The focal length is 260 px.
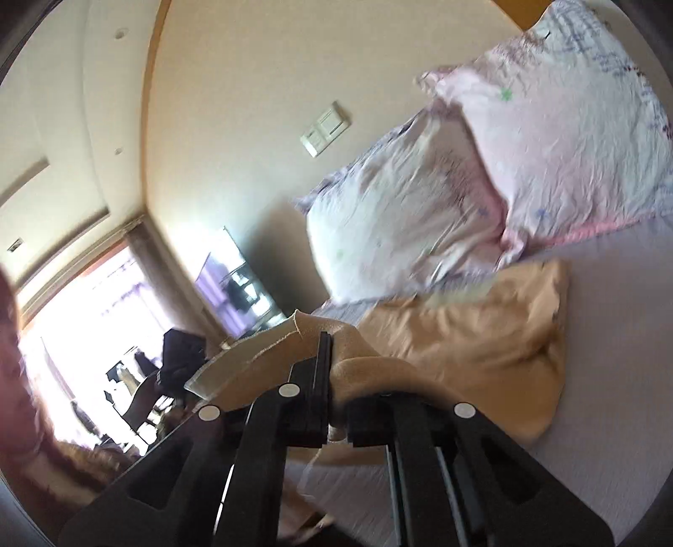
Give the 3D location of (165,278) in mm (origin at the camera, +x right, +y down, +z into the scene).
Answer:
(-2291, 60, 2970)

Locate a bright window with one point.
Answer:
(84, 320)

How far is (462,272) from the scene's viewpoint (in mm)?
455

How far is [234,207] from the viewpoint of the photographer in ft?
4.016

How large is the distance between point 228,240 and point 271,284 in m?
0.336

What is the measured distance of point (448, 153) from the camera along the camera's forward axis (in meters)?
0.406

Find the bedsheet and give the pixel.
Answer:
(610,379)

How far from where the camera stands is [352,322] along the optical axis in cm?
64.4

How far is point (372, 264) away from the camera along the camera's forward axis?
22.84 inches

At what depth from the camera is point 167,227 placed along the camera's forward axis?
2.387 m

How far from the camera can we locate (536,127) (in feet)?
0.804

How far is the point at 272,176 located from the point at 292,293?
1.880 feet

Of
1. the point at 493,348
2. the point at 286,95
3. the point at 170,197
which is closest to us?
the point at 493,348

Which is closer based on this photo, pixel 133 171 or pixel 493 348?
pixel 493 348

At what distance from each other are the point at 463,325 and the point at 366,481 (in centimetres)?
26.1

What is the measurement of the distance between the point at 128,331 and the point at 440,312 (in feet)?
13.207

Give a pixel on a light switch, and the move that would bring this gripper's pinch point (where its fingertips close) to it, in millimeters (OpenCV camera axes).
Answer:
[326, 128], offset (-28, -456, 542)

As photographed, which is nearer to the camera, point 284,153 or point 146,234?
point 284,153

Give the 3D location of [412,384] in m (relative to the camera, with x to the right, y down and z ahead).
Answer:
(0.026, 0.037, 0.080)

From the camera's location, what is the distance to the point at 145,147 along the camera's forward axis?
1752 mm
